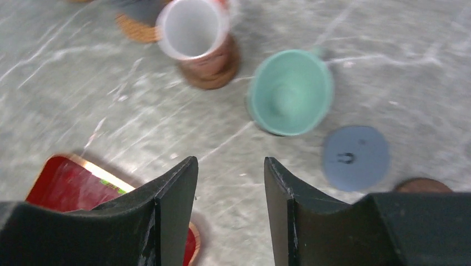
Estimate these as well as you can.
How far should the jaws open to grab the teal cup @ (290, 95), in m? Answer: The teal cup @ (290, 95) has a width of 0.093 metres.
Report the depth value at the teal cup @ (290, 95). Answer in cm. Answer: The teal cup @ (290, 95) sits 31.5 centimetres from the camera.
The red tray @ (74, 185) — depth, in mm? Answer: The red tray @ (74, 185) sits 337 millimetres from the camera.
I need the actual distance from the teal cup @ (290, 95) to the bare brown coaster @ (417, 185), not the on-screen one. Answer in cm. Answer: The segment joining the teal cup @ (290, 95) and the bare brown coaster @ (417, 185) has a length of 19.5 centimetres.
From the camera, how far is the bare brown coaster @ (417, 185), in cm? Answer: The bare brown coaster @ (417, 185) appears at a camera distance of 29.8 centimetres.
